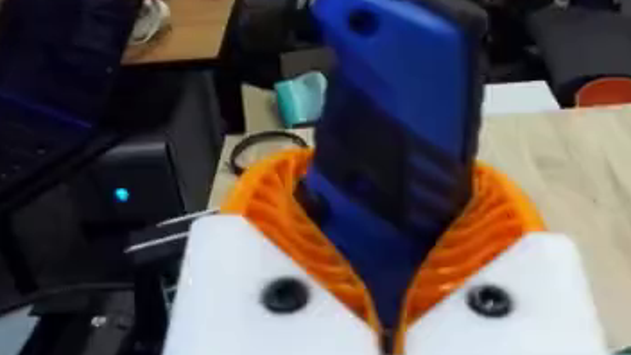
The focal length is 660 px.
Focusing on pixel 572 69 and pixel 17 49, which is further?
pixel 572 69

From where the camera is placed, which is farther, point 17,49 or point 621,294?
point 17,49

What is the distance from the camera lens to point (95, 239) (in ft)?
5.30

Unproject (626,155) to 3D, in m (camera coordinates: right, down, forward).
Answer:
(0.390, -0.027, 0.795)

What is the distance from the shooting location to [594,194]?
0.74 meters

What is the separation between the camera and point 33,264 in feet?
5.93

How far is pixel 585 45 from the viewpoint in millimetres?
1570

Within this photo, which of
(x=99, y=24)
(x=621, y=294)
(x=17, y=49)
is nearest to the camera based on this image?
(x=621, y=294)

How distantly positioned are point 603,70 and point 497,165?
82.0cm

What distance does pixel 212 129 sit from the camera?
1.70 meters

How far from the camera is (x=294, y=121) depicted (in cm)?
102.5

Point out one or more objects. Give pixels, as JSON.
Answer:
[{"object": "screwdriver", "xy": [391, 106]}]

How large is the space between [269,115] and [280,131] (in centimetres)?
19.2

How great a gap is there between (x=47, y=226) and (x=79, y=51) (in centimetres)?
110.8

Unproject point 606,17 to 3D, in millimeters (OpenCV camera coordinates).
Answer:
(786, -432, 1681)

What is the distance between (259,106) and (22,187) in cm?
39.3

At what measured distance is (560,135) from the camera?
840mm

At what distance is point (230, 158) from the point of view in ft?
2.81
